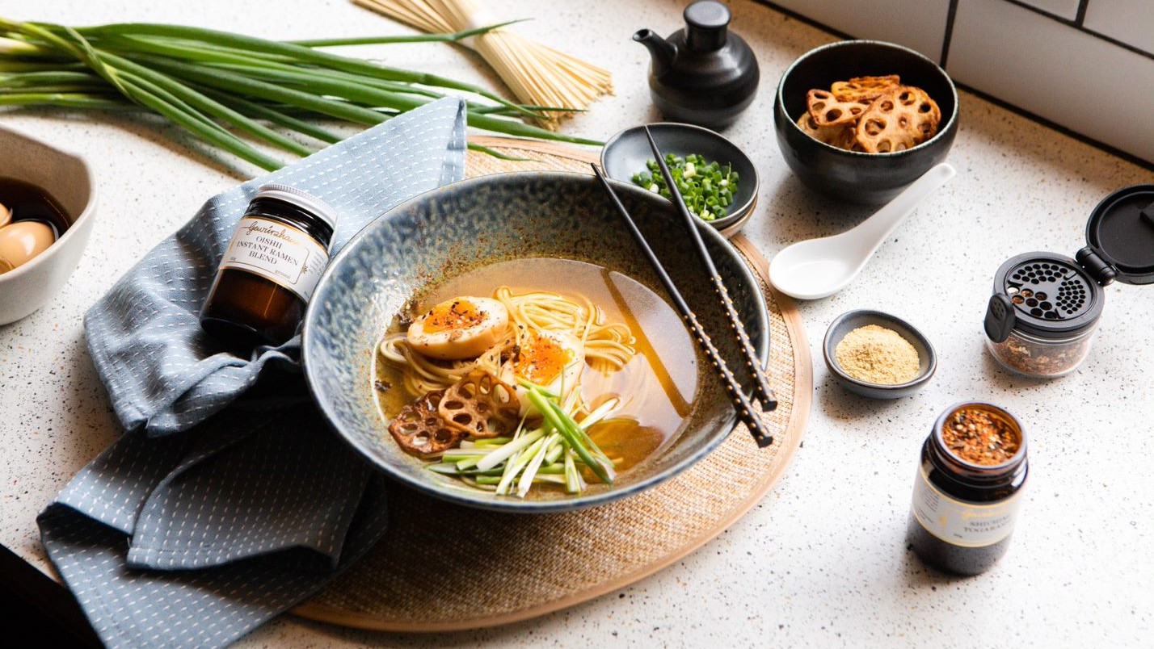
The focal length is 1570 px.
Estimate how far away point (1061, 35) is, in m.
0.895
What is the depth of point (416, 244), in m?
0.814
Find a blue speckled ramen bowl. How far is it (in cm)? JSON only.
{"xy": [500, 237], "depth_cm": 83.1}
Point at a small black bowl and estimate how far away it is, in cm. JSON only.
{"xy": [861, 165], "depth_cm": 84.8}
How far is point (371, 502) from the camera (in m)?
0.757
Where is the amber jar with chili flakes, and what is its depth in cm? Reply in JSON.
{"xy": [967, 490], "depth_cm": 69.3}
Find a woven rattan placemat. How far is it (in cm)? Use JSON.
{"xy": [584, 543], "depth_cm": 75.2}
